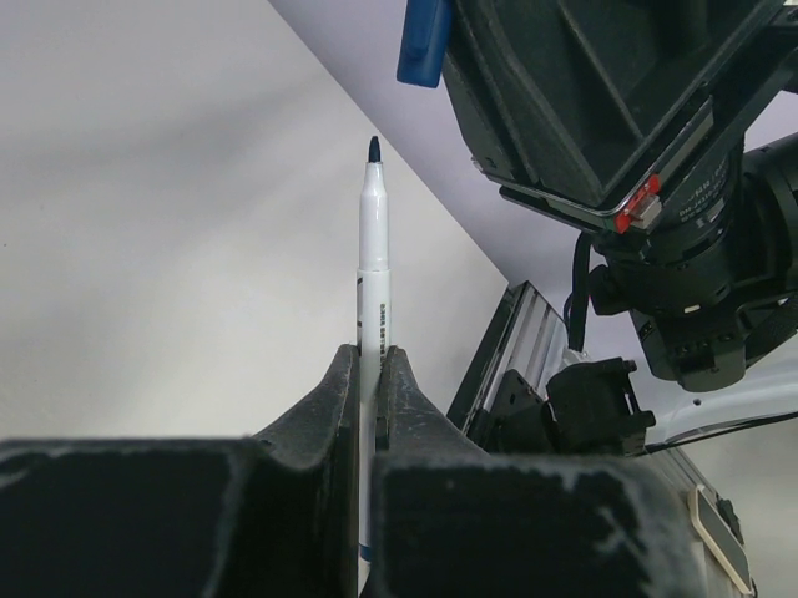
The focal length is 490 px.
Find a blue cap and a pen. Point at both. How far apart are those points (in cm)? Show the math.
Blue cap: at (428, 18), depth: about 11.2 cm
Pen: at (375, 268), depth: about 13.4 cm
Difference in the image plane: about 5.8 cm
Depth difference = 13.4 - 11.2 = 2.2 cm
Distance = sqrt(difference in the image plane^2 + depth difference^2) = sqrt(5.8^2 + 2.2^2) = 6.2 cm
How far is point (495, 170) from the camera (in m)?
0.17
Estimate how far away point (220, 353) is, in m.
0.35
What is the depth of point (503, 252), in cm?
69.6
